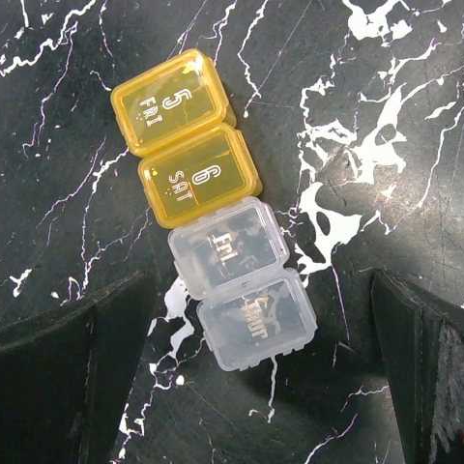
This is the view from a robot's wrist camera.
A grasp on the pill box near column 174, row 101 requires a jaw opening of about 0.029 m.
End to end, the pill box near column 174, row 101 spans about 0.042 m.
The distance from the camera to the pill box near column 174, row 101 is 0.139 m.
